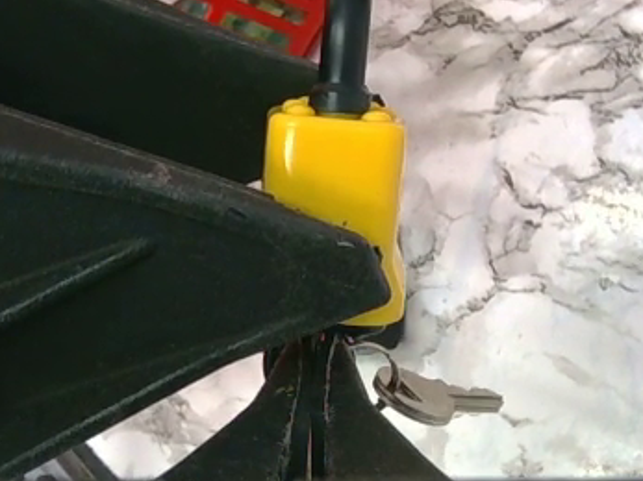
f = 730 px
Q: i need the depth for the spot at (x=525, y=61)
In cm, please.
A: 27.7
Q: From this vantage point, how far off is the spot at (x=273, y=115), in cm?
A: 11.8
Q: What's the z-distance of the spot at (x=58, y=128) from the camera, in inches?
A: 4.0
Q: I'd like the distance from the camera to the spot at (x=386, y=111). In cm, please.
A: 11.9
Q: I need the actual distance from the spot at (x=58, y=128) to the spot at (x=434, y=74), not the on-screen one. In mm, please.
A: 234
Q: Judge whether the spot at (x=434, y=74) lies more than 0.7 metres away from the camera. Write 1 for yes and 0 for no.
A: 0
